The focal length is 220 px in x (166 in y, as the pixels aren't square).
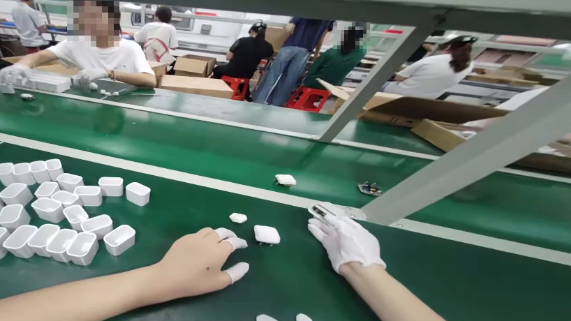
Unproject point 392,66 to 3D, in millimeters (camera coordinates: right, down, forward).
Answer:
(238, -320, 810)

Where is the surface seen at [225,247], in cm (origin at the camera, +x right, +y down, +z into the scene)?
(-6.7, 14.5, 27.6)

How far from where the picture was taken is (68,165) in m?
0.347

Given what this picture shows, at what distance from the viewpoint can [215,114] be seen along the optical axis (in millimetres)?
844

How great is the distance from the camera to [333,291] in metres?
0.380

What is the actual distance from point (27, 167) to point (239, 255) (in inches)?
17.20

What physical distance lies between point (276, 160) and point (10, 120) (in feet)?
2.871

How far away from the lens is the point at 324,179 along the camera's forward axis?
702 millimetres

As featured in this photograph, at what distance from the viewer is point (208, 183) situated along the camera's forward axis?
0.439 m

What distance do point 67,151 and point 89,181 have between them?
0.109m

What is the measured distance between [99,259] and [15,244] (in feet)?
0.382

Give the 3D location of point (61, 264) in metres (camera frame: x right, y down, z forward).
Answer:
(-0.284, 0.195, 0.199)

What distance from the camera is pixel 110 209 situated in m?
0.310

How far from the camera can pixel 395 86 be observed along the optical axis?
11.532 feet

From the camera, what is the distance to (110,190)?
0.316 metres

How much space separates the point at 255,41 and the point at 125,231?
3.018 m

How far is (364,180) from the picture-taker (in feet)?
2.460
